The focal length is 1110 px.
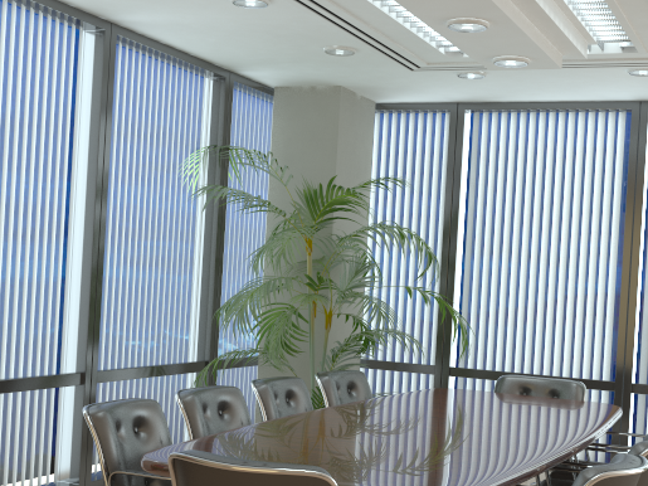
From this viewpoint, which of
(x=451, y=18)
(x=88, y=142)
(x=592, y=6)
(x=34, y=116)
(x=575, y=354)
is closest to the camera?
(x=451, y=18)

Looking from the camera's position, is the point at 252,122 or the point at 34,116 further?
the point at 252,122

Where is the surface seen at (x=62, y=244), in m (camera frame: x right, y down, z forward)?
(-1.65, 0.01, 7.01)

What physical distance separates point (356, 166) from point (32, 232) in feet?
11.2

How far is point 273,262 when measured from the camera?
922cm

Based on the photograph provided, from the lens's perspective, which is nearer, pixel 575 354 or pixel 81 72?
pixel 81 72

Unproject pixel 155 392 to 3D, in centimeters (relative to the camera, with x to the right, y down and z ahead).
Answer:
(-124, 110, 814)

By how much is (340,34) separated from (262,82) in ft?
6.71

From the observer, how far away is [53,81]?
6846 mm

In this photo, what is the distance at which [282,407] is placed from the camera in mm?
6591

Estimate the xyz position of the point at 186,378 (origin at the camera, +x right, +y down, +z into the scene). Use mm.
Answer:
(-1050, 1037, 8458)

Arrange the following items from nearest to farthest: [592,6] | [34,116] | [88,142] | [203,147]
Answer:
1. [592,6]
2. [34,116]
3. [88,142]
4. [203,147]

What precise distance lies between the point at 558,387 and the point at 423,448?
3.21 meters

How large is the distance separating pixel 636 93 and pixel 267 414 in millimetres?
4174

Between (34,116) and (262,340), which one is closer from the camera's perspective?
(34,116)

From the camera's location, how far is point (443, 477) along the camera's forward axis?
418cm

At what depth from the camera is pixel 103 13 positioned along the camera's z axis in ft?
22.9

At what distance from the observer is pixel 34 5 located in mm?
6595

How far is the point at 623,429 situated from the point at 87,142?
477 cm

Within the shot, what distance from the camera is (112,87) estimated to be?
7.25 m

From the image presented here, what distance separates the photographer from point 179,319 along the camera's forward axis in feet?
27.3

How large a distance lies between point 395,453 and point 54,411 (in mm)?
3118

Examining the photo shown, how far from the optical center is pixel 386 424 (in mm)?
5622
